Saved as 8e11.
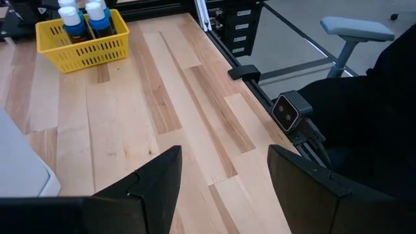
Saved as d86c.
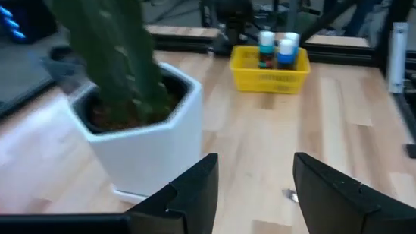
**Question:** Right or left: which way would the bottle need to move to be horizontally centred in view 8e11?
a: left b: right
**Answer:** b: right

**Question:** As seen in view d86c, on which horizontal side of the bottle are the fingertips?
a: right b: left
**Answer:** b: left

